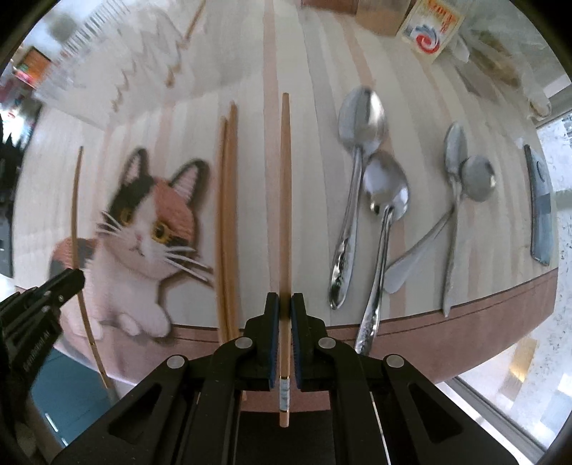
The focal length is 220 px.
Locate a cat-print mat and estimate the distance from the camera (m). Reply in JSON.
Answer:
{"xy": [142, 222], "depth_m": 0.133}

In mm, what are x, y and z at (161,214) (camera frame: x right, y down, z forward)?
(-84, -19, 132)

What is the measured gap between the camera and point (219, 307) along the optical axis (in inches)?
4.65

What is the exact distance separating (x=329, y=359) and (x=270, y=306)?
0.041m

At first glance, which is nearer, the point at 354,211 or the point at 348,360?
the point at 348,360

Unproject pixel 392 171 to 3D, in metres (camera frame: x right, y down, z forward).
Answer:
(0.069, -0.046, 0.126)

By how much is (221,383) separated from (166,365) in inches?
0.87

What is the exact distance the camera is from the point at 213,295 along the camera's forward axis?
0.128m

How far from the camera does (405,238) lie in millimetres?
124

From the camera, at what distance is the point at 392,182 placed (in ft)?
0.413

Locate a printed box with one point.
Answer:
(429, 32)

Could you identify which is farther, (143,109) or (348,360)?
(143,109)

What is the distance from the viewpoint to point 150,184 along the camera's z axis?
13.4 centimetres

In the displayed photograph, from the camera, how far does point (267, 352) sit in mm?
70

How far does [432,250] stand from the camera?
123 millimetres

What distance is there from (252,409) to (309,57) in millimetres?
272

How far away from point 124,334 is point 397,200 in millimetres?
222

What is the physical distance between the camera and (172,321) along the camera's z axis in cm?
12.9
